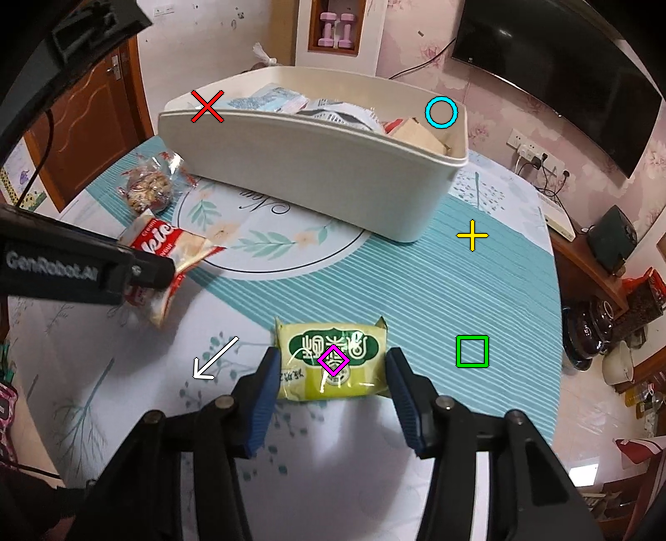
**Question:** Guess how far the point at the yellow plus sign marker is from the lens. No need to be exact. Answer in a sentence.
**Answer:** The point at the yellow plus sign marker lies at roughly 22 cm from the camera.

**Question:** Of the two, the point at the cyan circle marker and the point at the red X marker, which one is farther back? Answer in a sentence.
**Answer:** Measured from the camera, the farther of the point at the cyan circle marker and the point at the red X marker is the point at the cyan circle marker.

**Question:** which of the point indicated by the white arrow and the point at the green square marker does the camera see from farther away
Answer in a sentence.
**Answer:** Seen from the camera, of the point indicated by the white arrow and the point at the green square marker the further one is the point at the green square marker.

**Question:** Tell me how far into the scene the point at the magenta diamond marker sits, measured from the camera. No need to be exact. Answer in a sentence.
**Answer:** The point at the magenta diamond marker appears at a camera distance of 12 cm.

